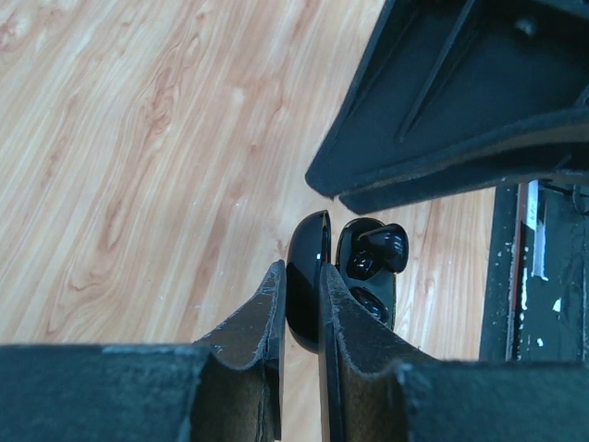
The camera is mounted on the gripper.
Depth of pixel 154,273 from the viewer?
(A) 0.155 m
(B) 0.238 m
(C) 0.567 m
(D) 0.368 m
D
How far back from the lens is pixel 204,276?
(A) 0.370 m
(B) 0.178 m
A
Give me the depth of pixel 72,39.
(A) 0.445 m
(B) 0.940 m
A
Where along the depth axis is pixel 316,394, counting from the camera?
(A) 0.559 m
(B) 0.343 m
B
